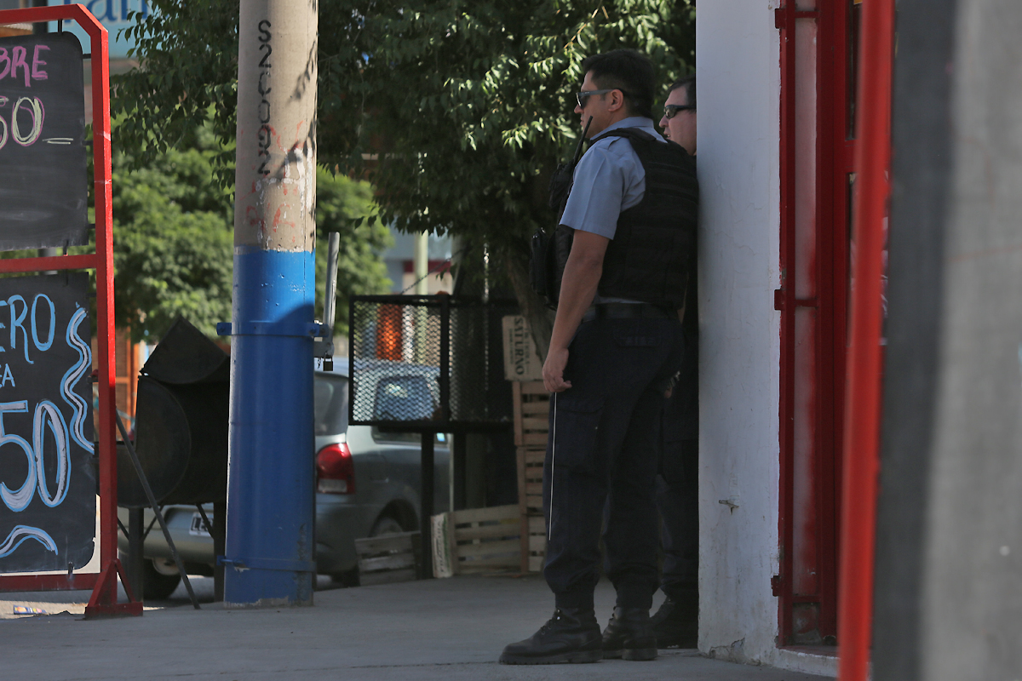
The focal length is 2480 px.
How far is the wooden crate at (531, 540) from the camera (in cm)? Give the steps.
Edge pixels: (533, 514), (533, 572)
Real size ≈ 37.5 cm
Size in pixels = 572 - 514 = 58 px
Depth = focal length × real size / size in pixels = 2480 × 37.5 / 58 = 1603.4 cm
